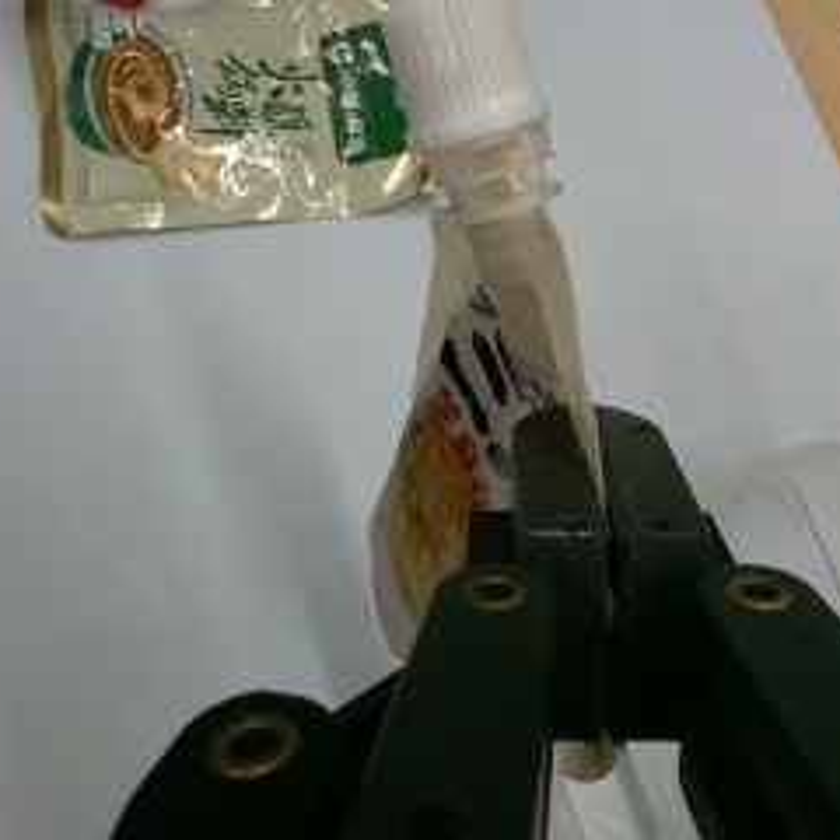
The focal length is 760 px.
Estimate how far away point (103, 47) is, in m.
0.347
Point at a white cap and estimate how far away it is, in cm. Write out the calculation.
Pixel: (460, 61)
Opposite edges: (399, 79), (526, 53)
Apparent size = sqrt((526 - 399)**2 + (79 - 53)**2) = 130 px
Real size ~ 1.5 cm
Distance from the camera = focal length * real size / apparent size = 760 * 1.5 / 130 = 8.8 cm
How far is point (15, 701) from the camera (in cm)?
28.6
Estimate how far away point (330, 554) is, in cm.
32.5
